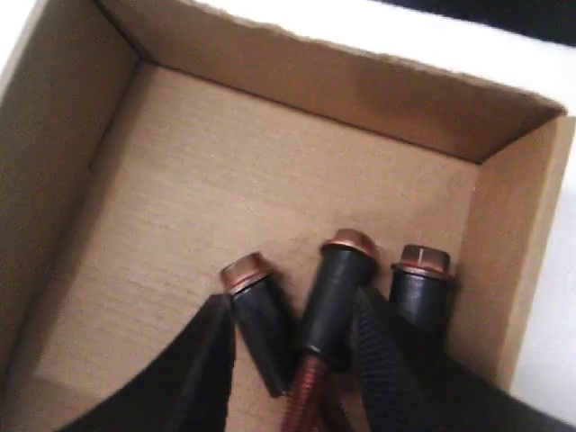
Question: Range to the box at (297, 81), in inches?
Answer: 5.6 inches.

Question: ok so the spot at (147, 408) and the spot at (89, 344), which one is further away from the camera in this shot
Answer: The spot at (89, 344).

Question: What depth does the camera see the spot at (547, 276) at, in inches?
Answer: 6.4 inches.

Question: How far away does the spot at (105, 197) sit from the point where this was shot, in inches?
Answer: 6.4 inches.

